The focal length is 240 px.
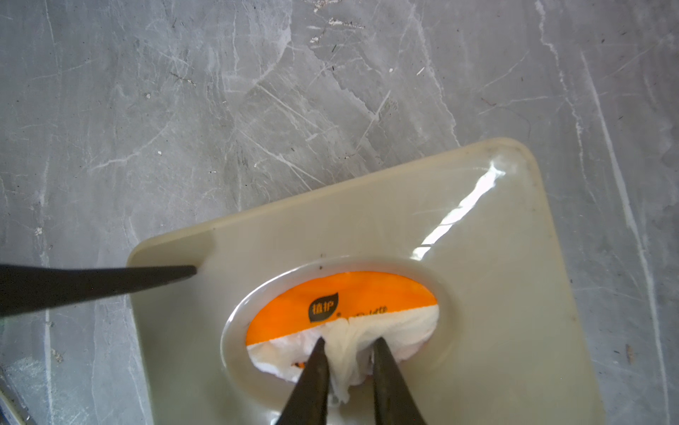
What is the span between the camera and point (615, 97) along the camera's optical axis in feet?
0.572

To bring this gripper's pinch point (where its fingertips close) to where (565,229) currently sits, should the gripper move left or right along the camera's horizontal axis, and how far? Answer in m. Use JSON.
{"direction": "right", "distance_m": 0.161}

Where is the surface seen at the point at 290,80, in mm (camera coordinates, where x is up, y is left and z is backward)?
(106, 48, -205)

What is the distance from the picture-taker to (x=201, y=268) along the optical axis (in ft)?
0.390

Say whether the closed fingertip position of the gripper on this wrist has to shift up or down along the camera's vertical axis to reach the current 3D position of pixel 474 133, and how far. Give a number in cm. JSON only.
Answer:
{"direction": "up", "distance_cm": 10.8}

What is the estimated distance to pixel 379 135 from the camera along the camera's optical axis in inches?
7.64

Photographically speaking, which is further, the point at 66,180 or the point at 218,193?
the point at 66,180

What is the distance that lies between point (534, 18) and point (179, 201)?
0.324 meters

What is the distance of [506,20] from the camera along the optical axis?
7.30 inches

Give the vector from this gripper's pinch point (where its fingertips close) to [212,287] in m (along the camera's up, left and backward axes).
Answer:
(0.016, 0.069, -0.026)

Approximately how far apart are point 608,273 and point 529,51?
164 mm

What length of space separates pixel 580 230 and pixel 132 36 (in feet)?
1.359

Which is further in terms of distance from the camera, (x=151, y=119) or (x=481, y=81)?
(x=151, y=119)

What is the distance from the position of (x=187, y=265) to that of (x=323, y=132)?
0.438 feet

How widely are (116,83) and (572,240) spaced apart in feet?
1.349

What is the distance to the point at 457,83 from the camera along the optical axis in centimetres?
18.8

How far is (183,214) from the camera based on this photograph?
8.41 inches

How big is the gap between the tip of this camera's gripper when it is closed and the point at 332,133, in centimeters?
15.3

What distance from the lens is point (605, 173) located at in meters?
0.174

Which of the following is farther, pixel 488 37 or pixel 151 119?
pixel 151 119

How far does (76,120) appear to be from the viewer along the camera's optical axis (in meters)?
0.231

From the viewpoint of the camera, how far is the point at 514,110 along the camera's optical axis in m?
0.183

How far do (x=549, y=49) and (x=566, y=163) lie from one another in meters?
0.082

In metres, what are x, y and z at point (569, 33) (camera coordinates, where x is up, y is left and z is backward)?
(0.127, -0.168, -0.180)

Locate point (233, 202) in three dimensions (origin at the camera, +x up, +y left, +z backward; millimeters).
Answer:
(9, 98, -208)
